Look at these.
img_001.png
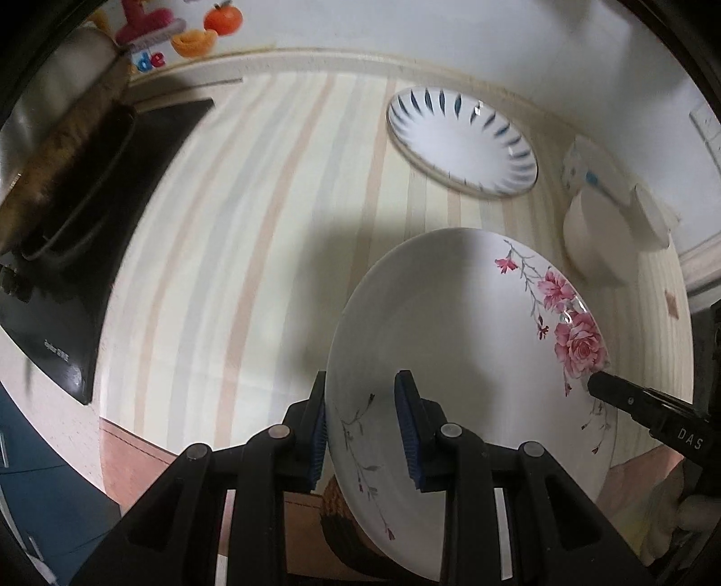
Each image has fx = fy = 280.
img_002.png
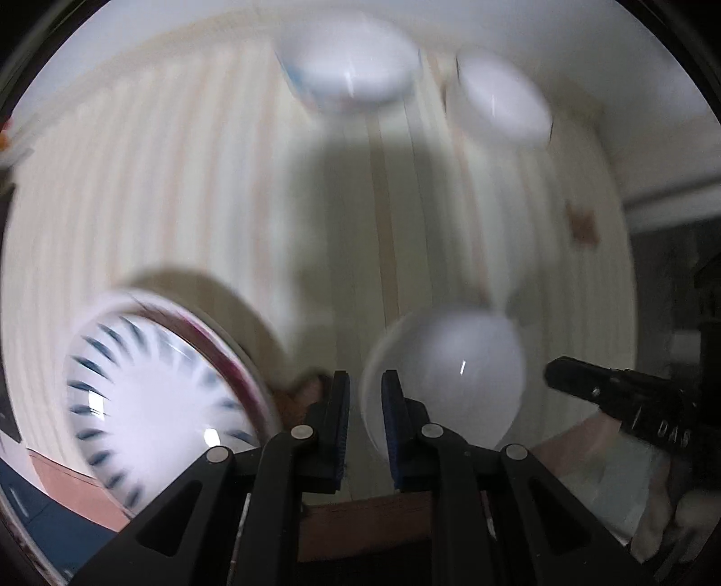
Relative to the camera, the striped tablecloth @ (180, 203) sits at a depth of nineteen centimetres.
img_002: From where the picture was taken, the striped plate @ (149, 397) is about eighteen centimetres away.
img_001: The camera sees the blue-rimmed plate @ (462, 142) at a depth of thirty centimetres.
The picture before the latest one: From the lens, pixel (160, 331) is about twenty-one centimetres away.
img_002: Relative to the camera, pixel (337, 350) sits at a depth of twenty-two centimetres.
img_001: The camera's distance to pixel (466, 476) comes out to five centimetres.
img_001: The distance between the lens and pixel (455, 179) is twenty-seven centimetres.
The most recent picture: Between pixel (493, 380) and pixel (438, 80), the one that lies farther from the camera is pixel (438, 80).
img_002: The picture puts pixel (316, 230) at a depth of twenty-one centimetres.
